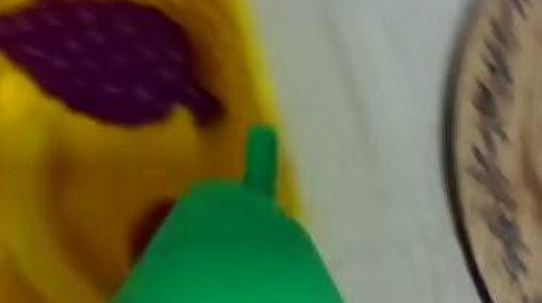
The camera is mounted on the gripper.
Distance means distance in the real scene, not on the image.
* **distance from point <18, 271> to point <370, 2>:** 26 cm
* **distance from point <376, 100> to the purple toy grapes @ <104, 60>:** 16 cm
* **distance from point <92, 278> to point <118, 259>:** 2 cm
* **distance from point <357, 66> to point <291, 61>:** 4 cm
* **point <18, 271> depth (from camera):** 29 cm
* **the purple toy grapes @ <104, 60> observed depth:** 30 cm
